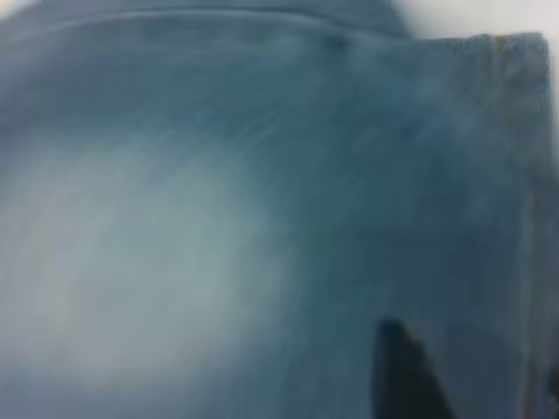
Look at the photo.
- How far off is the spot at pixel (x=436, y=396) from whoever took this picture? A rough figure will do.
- about 9cm
